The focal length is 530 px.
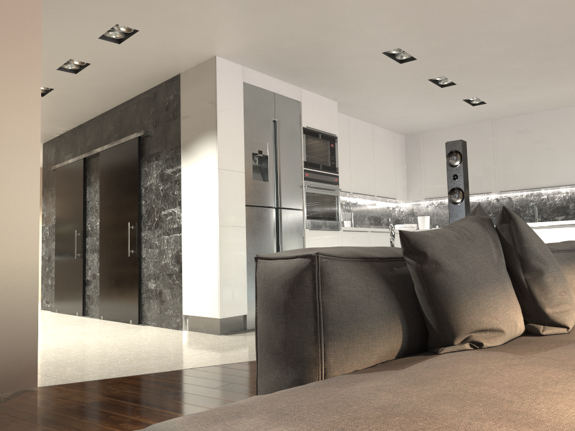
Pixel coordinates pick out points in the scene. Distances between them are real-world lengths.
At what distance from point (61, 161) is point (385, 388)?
7613 millimetres

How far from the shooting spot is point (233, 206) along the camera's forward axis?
4.85 metres

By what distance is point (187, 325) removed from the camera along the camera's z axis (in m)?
5.08

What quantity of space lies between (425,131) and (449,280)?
6.86 meters

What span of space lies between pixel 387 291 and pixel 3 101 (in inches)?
102

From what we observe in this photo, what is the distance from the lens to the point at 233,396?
260 cm

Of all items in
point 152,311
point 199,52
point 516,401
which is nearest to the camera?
point 516,401

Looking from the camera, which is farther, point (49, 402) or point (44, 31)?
point (44, 31)

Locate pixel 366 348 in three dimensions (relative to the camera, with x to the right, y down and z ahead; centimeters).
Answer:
(20, 33, 130)

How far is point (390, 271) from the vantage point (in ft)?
4.64

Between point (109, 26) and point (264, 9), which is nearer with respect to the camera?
point (264, 9)

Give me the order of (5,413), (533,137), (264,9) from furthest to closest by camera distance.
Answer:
(533,137) → (264,9) → (5,413)

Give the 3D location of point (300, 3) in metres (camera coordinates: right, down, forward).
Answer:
(0.10, -1.54, 3.81)

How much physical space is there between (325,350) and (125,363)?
2652mm

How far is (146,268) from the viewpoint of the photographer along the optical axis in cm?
569

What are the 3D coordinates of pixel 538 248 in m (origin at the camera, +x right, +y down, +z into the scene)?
(0.75, 0.10, 1.51)

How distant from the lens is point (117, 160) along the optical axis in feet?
20.4

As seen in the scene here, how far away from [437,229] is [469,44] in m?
3.69

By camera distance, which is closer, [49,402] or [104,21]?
[49,402]

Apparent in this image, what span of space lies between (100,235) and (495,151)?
5.30 m

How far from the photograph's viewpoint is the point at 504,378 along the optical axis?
0.97 meters

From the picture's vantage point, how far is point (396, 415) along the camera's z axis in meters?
0.81

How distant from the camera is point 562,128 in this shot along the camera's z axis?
6.57 m
